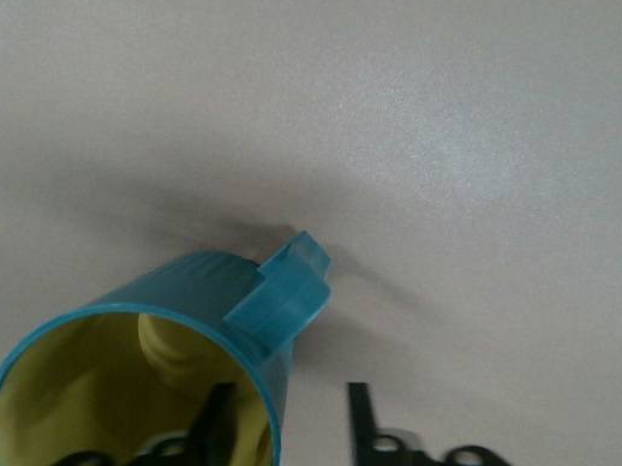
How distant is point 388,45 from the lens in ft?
0.643

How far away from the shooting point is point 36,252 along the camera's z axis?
21.6cm

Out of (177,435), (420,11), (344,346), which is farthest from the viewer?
(344,346)

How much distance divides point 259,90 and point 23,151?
0.362ft

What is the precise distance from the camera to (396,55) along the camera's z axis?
19.6cm

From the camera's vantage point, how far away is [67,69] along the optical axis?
0.669ft

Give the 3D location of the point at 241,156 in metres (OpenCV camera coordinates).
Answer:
(-0.030, -0.033, 0.205)

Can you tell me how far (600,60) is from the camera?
19.2 cm

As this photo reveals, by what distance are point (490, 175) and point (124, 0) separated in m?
0.174

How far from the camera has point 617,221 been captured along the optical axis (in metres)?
0.201

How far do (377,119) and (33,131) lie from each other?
153mm

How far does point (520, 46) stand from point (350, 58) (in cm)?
7.2

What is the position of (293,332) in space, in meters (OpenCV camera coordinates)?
(-0.005, 0.029, 0.135)

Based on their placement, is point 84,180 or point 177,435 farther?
point 84,180

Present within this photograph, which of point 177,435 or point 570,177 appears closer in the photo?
point 177,435

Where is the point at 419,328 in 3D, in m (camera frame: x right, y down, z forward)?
(0.050, 0.044, 0.212)

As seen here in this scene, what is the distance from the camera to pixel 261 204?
0.208 meters

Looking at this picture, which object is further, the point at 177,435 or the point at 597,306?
the point at 597,306

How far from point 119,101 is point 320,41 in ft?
0.299

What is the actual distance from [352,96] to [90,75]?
114 millimetres

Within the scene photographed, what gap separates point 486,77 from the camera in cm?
19.6

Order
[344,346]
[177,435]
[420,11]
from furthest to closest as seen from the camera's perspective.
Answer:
1. [344,346]
2. [420,11]
3. [177,435]

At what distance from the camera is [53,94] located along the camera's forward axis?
0.675 feet
